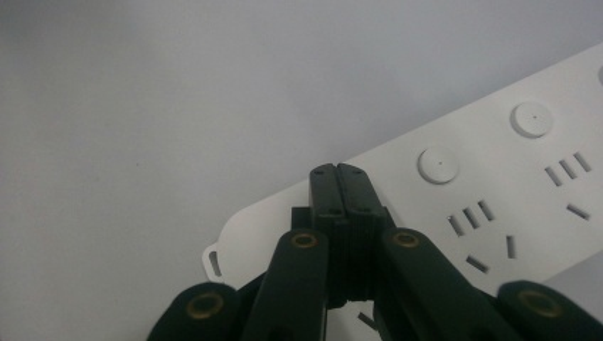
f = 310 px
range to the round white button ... 0.12 meters
